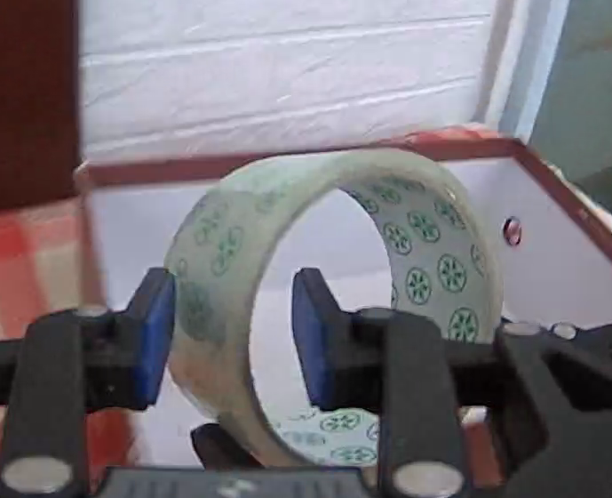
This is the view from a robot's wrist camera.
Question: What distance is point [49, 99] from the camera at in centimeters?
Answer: From where the picture was taken, point [49, 99] is about 44.1 cm away.

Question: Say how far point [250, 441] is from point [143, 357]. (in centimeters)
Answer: distance from point [250, 441] to point [143, 357] is roughly 4.6 cm

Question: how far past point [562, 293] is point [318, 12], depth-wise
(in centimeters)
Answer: The difference in camera distance, point [318, 12] minus point [562, 293], is 15.4 cm.

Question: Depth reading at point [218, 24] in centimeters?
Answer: The estimated depth of point [218, 24] from the camera is 51.9 cm.

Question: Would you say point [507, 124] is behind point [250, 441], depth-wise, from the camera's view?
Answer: Yes.

